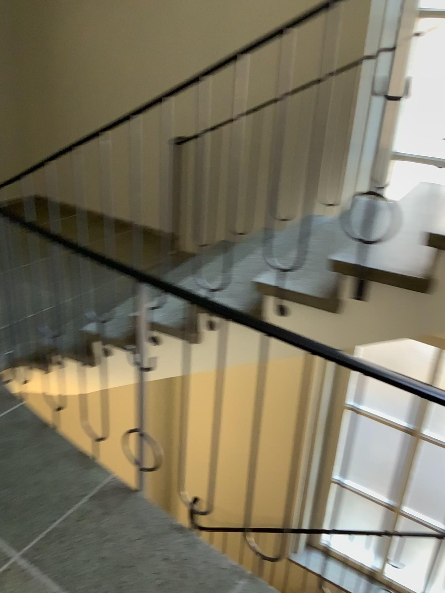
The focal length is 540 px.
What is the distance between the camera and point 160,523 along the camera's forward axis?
1.94 metres

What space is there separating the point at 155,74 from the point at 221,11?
2.51 feet

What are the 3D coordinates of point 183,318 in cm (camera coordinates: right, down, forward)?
(-18, 10, 248)

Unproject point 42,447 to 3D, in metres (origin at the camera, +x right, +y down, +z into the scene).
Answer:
(-0.75, 0.63, 2.25)

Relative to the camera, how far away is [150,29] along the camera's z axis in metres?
4.24

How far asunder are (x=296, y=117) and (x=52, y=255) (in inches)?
82.5

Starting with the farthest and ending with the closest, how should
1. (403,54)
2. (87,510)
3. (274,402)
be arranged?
(274,402) → (403,54) → (87,510)

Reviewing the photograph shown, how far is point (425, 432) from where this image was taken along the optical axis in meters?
4.28

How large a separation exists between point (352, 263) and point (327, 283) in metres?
0.18

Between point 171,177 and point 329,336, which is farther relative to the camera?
point 171,177

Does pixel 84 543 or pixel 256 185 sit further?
pixel 256 185

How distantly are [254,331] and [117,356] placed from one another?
31.0 inches

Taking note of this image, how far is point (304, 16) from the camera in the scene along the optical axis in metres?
3.55

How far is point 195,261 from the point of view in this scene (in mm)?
3415

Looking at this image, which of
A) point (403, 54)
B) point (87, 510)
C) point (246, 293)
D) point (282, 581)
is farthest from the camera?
point (403, 54)

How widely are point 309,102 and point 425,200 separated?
1421mm

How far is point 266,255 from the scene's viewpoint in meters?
2.79

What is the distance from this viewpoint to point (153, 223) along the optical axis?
15.6 feet

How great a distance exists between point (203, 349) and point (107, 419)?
1.78ft

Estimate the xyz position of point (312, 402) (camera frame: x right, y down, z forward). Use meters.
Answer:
(0.75, 0.89, 4.51)

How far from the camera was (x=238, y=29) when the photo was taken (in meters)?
3.83

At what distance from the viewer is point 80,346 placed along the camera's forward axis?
2649mm
